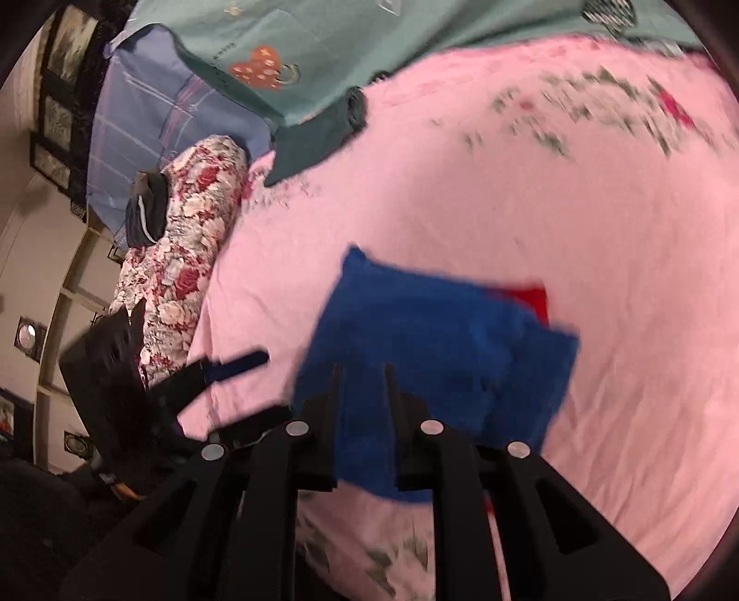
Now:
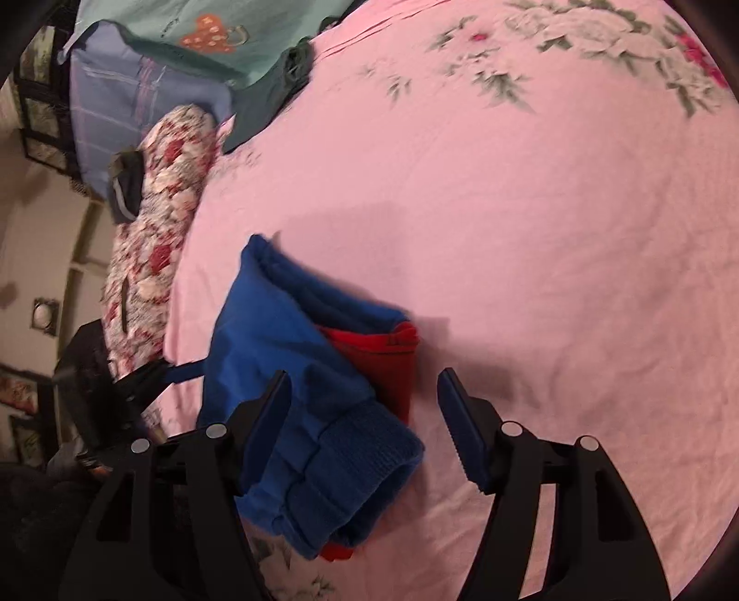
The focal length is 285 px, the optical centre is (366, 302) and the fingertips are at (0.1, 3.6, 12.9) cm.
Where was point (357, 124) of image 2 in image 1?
[439, 166]
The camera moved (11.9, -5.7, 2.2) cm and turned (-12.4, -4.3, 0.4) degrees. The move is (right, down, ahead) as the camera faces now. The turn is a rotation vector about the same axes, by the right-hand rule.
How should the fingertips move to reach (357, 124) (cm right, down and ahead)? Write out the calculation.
Match in image 1: (439, 166)
Lens distortion: too large to triangulate
Estimated depth: about 24.0 cm
Right of the camera: about -0.8 cm
Down from the camera: about -17.4 cm
From the fingertips = (right, down, depth) - fingertips = (-0.8, -17.4, 24.0) - (0.1, 3.6, 12.9) = (-0.9, -21.0, 11.1) cm
If I closed now, would that point be between the fingertips? no
